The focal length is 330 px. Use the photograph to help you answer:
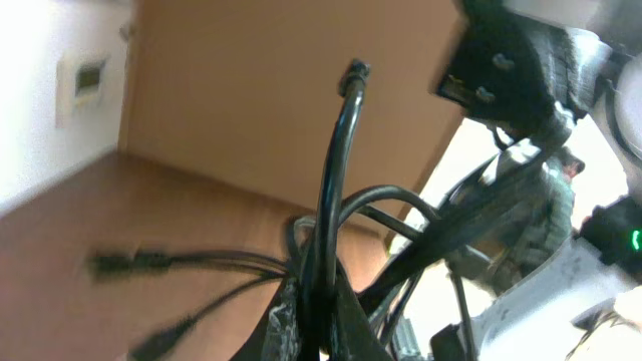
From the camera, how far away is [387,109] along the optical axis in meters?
0.853

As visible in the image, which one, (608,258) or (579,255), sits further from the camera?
(579,255)

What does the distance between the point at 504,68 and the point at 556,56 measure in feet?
0.087

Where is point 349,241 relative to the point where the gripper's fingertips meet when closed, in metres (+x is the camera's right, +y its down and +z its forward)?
(0.077, 0.131, 0.799)

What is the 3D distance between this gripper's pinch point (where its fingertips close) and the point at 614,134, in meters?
0.350

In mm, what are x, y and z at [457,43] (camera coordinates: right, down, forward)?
(91, -92, 217)

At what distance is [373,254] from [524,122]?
2.398ft

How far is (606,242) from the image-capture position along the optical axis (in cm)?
36.0

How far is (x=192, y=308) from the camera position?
21.03 inches

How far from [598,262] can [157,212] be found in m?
0.764

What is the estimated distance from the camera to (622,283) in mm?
359

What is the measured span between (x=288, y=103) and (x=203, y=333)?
1.877ft

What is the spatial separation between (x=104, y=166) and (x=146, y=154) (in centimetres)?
13.3

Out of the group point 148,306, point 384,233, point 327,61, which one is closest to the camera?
point 148,306

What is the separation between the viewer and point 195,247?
0.662 meters

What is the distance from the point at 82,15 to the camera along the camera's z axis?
1.997 feet

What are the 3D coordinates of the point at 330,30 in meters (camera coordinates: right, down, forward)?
(0.021, -0.363, 0.783)

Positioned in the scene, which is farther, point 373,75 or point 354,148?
point 354,148

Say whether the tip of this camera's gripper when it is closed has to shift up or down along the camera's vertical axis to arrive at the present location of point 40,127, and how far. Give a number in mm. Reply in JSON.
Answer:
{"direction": "up", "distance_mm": 132}

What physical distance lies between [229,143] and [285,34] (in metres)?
0.324

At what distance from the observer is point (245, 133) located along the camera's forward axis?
2.922ft

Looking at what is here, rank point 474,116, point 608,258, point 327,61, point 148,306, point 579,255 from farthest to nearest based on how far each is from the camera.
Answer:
1. point 327,61
2. point 148,306
3. point 579,255
4. point 608,258
5. point 474,116

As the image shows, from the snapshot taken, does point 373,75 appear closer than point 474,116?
No

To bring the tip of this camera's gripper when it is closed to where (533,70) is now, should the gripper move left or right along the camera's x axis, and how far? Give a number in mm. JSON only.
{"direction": "right", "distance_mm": 118}

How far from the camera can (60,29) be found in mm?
568

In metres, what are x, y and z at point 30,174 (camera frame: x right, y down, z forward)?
(-0.549, -0.012, 0.608)

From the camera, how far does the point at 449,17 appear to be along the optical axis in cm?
76.5
